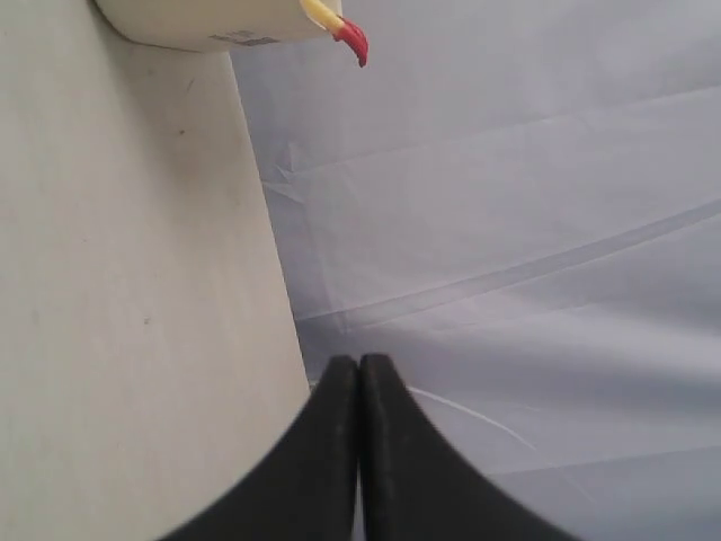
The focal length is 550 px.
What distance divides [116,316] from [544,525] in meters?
0.346

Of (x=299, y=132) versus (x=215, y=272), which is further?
(x=299, y=132)

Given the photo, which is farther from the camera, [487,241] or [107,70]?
[487,241]

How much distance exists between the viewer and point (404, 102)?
29.53 inches

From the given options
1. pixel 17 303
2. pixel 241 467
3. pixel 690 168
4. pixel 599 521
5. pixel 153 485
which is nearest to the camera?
pixel 17 303

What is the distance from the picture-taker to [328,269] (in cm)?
82.3

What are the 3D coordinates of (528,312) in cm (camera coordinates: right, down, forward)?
(24.6, 9.6, 80.2)

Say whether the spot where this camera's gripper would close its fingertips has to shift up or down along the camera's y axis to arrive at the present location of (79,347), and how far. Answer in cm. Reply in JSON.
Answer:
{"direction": "down", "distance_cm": 2.6}

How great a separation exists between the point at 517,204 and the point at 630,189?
0.476 feet

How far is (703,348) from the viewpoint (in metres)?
0.782

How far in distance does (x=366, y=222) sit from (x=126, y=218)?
447 mm

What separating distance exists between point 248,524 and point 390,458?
0.023 meters

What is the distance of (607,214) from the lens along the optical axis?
756 millimetres

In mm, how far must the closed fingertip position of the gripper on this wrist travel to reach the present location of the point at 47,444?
242

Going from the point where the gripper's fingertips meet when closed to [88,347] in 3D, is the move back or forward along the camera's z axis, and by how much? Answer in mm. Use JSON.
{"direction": "forward", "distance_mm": 209}

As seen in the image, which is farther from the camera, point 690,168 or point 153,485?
point 690,168

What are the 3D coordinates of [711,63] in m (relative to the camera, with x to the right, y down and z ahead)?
(0.438, -0.227, 0.694)

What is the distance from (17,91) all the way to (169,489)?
0.894 feet

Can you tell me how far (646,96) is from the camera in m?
0.713

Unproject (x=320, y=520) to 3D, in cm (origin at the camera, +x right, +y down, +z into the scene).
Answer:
(-0.4, 3.0, 6.2)

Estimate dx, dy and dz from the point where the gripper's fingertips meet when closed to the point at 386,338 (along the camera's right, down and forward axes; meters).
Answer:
(0.044, 0.108, 0.717)

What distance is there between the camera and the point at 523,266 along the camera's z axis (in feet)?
2.583

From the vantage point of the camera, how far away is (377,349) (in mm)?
844

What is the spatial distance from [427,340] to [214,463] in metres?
0.435

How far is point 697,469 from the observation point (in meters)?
0.824

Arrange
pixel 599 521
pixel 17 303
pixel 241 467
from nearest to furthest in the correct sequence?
pixel 17 303
pixel 241 467
pixel 599 521

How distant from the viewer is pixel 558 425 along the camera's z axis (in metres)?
0.835
